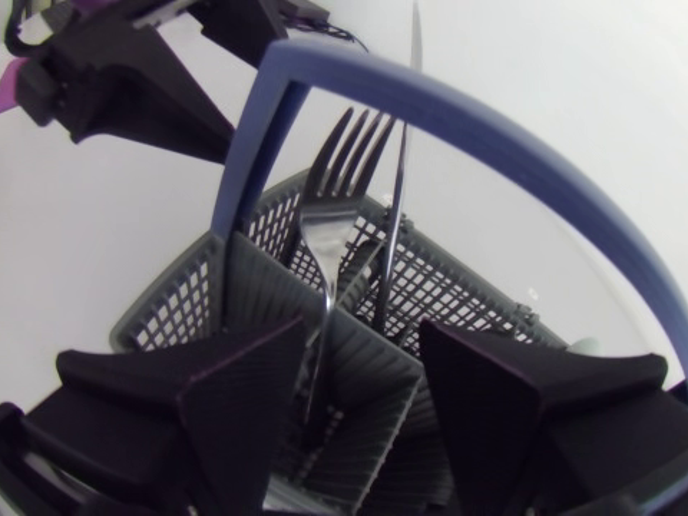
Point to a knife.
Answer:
(396, 199)

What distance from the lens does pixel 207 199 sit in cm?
29.2

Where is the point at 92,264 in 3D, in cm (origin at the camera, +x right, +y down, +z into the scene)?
(-20.8, 0.8, 21.0)

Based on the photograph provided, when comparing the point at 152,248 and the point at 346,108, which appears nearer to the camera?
the point at 152,248

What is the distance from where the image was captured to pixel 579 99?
44.2 centimetres

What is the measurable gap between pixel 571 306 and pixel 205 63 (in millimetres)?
718

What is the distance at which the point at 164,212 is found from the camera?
0.27m

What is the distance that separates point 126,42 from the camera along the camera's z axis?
0.233 ft

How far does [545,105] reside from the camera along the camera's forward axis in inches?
19.73

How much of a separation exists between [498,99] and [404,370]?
0.64m

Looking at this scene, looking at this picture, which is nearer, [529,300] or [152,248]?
[152,248]

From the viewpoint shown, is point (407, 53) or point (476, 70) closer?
point (476, 70)

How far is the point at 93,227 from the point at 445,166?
491 millimetres

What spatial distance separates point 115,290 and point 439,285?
0.788 ft

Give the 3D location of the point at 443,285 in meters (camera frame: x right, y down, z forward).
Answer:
(0.063, 0.018, 0.201)

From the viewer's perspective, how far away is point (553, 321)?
1.224 ft

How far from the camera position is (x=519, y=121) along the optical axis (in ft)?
1.83

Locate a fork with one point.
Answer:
(338,188)

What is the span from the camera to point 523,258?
1.419ft
